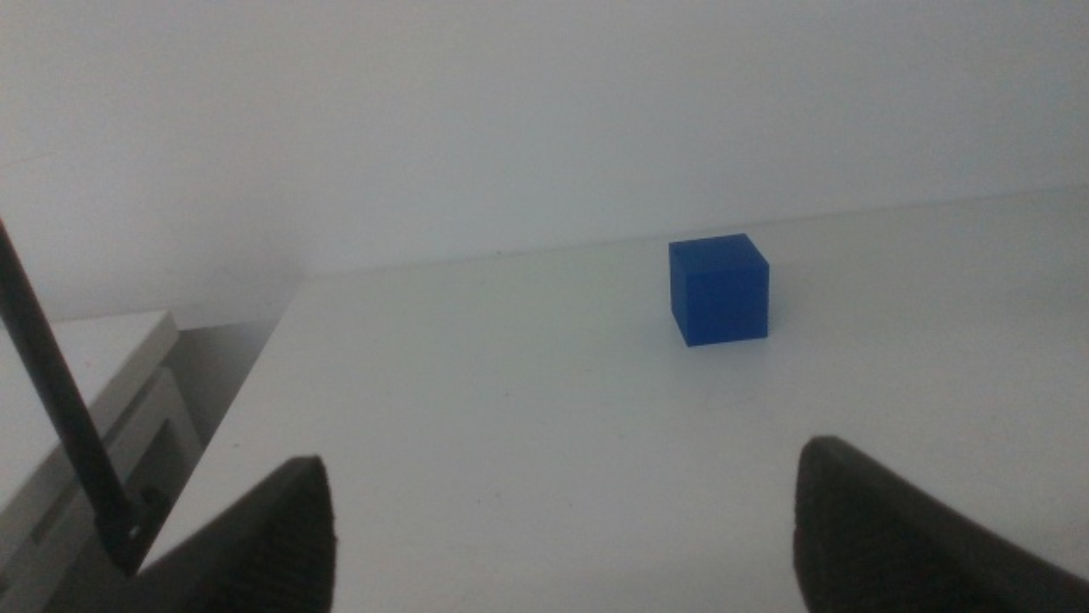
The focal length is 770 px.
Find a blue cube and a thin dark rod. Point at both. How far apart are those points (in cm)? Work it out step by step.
Blue cube: pixel (720, 274), depth: about 46.0 cm
Thin dark rod: pixel (24, 317), depth: about 42.1 cm
Gap in the image plane: about 38.9 cm
Depth gap = 46.0 - 42.1 = 3.9 cm
Straight-line distance = sqrt(gap in the image plane^2 + depth gap^2) = sqrt(38.9^2 + 3.9^2) = 39.1 cm
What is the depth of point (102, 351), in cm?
58.4
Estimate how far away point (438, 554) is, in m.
0.357
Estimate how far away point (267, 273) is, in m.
0.666
